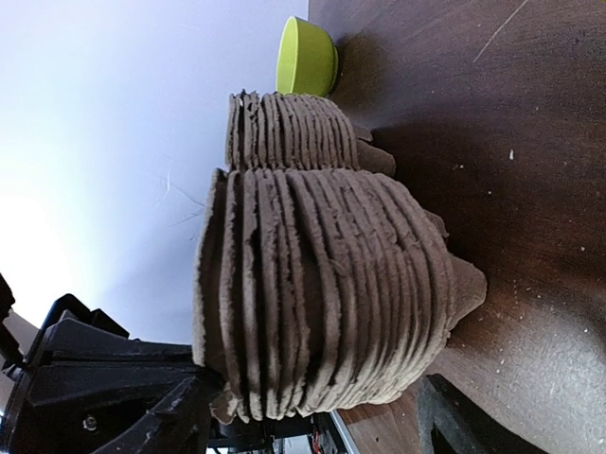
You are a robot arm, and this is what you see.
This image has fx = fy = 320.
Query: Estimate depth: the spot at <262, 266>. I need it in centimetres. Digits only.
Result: 9.9
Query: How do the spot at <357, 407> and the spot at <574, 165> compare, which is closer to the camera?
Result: spot at <574, 165>
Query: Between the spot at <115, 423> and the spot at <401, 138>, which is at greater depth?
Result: spot at <401, 138>
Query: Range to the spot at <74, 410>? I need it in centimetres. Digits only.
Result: 8.4
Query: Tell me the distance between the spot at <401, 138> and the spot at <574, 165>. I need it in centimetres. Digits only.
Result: 13.0
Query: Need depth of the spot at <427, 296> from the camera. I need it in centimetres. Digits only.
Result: 10.3
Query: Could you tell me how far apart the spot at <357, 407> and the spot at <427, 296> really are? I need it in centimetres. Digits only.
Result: 23.2
